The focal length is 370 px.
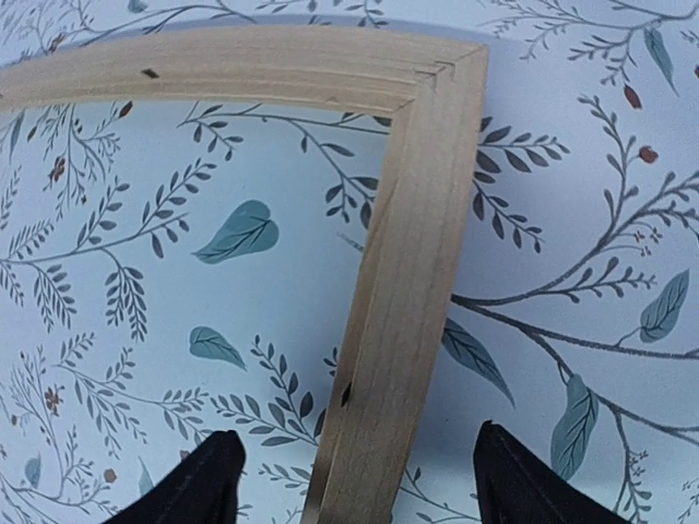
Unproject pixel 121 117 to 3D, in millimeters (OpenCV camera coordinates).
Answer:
(-103, -64, 137)

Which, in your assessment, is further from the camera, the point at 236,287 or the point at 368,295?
the point at 236,287

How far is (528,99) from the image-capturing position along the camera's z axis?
0.359ft

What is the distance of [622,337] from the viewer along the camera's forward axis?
0.097 meters

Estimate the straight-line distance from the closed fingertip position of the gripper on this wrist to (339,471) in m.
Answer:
0.008

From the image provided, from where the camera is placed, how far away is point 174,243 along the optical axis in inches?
4.91

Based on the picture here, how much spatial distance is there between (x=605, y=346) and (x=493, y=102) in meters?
0.089

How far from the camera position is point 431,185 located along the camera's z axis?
0.089 metres

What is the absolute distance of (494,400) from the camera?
103 mm

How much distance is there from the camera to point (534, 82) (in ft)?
0.360

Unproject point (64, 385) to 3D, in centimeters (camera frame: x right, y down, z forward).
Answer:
(-13.2, 5.8, 13.0)

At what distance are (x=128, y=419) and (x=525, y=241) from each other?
0.160m

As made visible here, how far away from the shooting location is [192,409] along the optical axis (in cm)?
11.8

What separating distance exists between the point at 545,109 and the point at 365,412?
11.1 centimetres

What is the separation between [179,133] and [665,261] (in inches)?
7.29

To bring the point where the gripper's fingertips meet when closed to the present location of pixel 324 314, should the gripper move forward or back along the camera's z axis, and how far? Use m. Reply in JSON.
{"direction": "forward", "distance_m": 0.020}

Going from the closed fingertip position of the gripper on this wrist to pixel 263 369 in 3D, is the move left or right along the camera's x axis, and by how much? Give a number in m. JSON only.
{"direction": "left", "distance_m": 0.030}

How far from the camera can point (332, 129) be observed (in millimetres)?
119

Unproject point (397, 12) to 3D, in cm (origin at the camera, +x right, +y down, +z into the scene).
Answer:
(1.8, -9.5, 12.0)

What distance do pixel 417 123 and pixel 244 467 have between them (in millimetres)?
123

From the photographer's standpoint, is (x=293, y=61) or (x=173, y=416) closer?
(x=293, y=61)

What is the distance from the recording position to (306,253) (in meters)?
0.116

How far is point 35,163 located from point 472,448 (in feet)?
0.792

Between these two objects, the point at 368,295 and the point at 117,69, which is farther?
the point at 117,69

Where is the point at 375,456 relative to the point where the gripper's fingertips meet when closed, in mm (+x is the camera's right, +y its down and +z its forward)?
(5, -1, -5)
